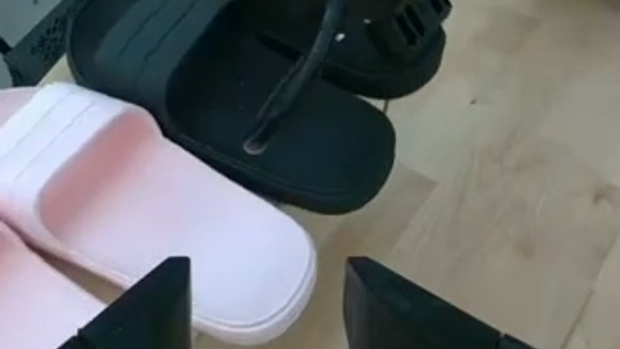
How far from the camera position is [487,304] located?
501mm

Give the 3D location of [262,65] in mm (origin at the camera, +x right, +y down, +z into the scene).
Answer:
(-30, -68, 380)

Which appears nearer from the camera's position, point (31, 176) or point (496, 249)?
point (31, 176)

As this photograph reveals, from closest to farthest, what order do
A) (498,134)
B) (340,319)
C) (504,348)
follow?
(504,348)
(340,319)
(498,134)

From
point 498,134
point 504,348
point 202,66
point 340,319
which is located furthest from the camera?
point 498,134

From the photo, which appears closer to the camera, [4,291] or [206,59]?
[4,291]

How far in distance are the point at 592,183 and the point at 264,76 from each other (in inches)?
12.94

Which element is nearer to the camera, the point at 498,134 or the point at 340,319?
the point at 340,319

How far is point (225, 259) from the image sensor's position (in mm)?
318

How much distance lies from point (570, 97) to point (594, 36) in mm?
82

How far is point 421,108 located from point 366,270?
19.82 inches

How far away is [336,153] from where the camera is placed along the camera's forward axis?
0.353 metres

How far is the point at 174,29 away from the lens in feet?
1.169

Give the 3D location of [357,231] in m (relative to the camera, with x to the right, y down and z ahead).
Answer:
(0.038, 0.048, 0.528)

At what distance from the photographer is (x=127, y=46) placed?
0.356 m

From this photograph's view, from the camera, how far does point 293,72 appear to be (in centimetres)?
37.2

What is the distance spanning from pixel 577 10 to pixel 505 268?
11.72 inches

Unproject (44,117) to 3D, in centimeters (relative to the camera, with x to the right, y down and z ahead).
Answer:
(-15.1, -3.2, 32.9)

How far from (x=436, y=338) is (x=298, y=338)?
41.8cm

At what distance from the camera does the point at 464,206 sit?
1.781 feet

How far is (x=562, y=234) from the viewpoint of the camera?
53.4 cm

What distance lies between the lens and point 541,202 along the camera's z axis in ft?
1.794

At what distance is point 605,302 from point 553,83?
21.0cm
